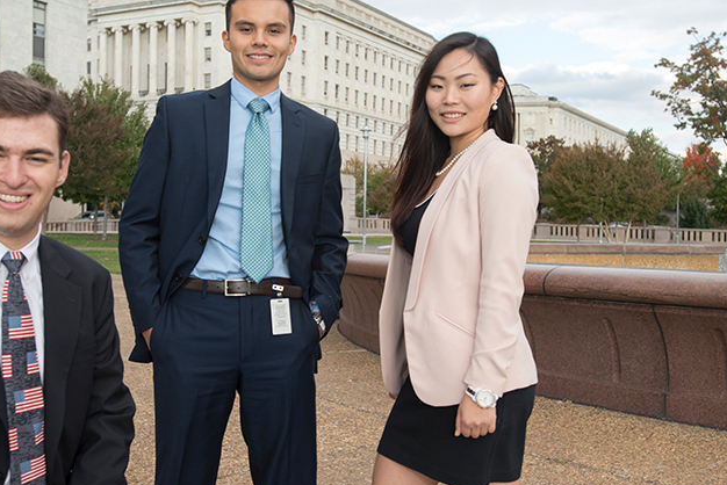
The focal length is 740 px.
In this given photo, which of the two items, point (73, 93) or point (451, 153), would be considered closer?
point (451, 153)

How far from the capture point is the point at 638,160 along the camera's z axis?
36.3m

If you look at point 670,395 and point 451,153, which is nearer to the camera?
point 451,153

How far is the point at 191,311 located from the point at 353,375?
4.63 m

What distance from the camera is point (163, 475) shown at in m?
2.70

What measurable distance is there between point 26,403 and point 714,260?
811 inches

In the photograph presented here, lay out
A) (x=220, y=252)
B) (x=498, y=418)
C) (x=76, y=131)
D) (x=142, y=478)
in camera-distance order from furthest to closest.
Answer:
(x=76, y=131)
(x=142, y=478)
(x=220, y=252)
(x=498, y=418)

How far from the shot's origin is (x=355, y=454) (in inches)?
191

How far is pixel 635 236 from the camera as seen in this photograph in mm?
42032

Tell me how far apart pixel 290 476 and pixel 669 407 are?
141 inches

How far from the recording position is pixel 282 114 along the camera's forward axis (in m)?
2.96

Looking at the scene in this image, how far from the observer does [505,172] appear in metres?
2.29

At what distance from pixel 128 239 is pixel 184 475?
2.96ft

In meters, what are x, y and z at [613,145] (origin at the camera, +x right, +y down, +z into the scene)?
(12.42, -4.83, 37.48)

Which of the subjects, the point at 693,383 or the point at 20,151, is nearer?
the point at 20,151

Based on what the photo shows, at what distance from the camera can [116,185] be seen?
118 ft

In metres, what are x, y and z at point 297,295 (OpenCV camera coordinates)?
(-0.25, 0.20, 2.83)

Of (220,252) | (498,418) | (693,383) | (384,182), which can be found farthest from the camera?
(384,182)

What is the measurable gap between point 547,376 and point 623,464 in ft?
4.99

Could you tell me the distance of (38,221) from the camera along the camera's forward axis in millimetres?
2071

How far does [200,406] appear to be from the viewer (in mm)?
2671

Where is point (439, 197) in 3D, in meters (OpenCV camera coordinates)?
(0.24, -0.14, 2.41)

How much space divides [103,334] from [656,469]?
3.57 meters
